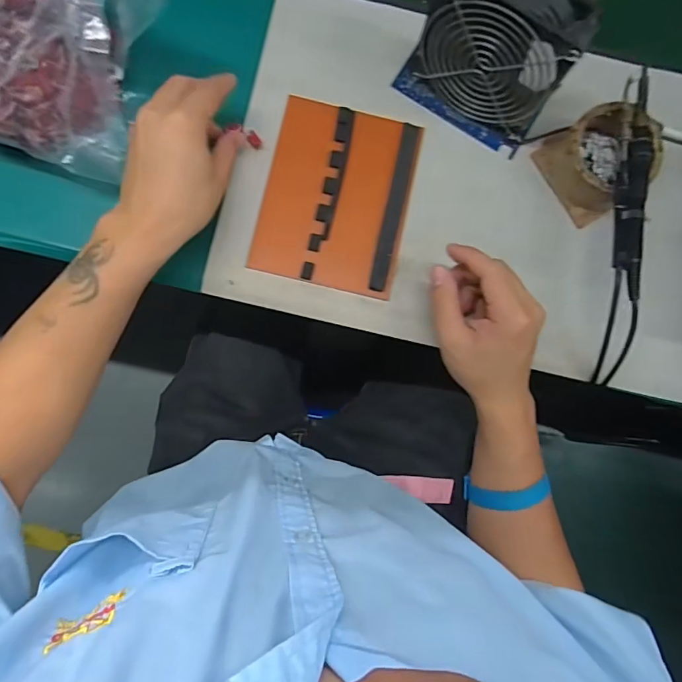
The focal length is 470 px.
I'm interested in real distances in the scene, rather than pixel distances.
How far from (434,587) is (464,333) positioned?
0.607 feet

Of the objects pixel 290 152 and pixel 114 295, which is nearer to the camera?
pixel 114 295

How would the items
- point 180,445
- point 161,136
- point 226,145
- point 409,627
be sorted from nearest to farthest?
1. point 409,627
2. point 161,136
3. point 226,145
4. point 180,445

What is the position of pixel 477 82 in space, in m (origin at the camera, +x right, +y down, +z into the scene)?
(0.117, -0.222, 0.400)

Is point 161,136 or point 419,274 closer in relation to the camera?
point 161,136

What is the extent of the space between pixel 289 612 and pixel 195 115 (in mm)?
334

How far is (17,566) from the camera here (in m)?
0.279

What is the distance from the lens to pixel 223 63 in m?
0.452

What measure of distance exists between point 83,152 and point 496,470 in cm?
43.0

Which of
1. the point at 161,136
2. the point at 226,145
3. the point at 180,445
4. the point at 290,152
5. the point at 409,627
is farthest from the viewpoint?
the point at 180,445

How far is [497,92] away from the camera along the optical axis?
39.9 cm

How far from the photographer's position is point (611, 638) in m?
0.346

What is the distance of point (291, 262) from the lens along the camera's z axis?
424 millimetres

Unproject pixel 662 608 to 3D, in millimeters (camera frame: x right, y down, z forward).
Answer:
(585, 486, 846)

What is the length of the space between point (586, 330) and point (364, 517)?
0.254 m

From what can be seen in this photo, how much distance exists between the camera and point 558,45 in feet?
1.105

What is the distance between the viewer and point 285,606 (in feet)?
0.835

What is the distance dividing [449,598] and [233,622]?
13.4 cm

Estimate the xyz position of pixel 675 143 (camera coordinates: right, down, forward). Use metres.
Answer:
(0.324, -0.192, 0.451)

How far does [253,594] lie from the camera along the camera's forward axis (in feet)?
0.837

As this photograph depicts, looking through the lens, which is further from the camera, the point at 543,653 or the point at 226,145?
the point at 226,145

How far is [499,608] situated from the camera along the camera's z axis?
0.302m

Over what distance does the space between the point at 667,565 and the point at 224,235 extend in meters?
0.948
